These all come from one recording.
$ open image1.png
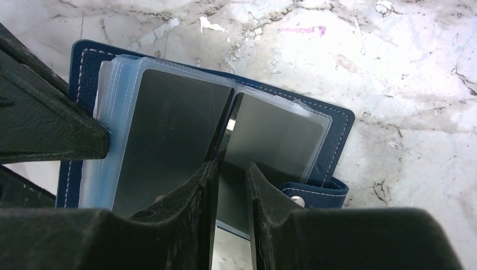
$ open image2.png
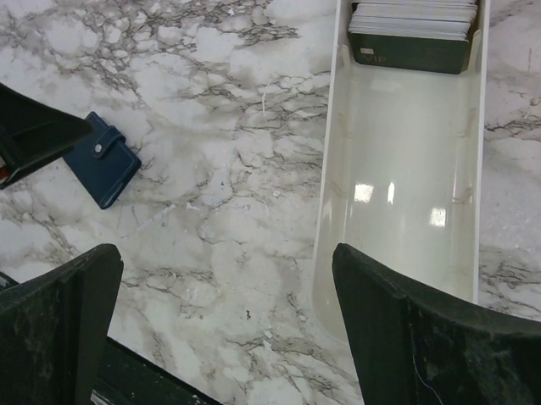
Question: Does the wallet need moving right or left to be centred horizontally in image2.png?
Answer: right

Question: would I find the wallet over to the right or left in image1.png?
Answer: right

